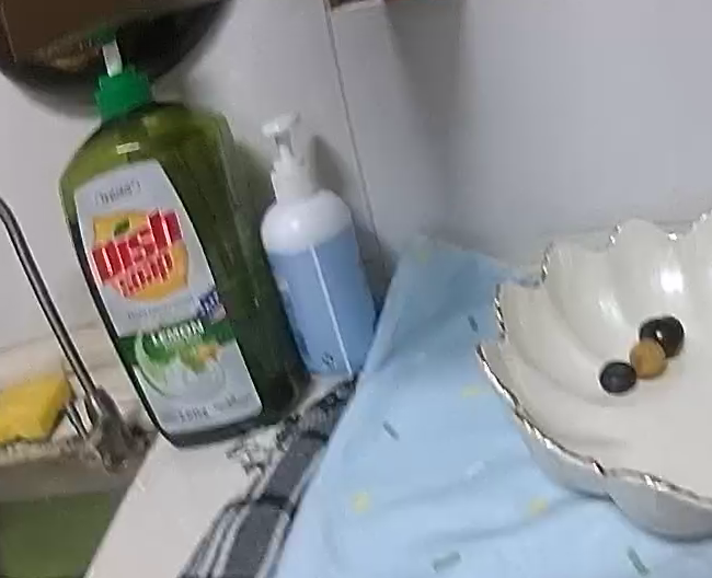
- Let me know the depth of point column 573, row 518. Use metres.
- 0.293m.
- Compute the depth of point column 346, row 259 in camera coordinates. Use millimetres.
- 435mm.
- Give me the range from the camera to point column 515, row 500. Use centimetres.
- 31.6cm.
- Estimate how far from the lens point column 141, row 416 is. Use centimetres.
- 52.6cm.
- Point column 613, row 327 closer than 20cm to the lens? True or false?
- False.
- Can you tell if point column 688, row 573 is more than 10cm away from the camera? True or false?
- True.
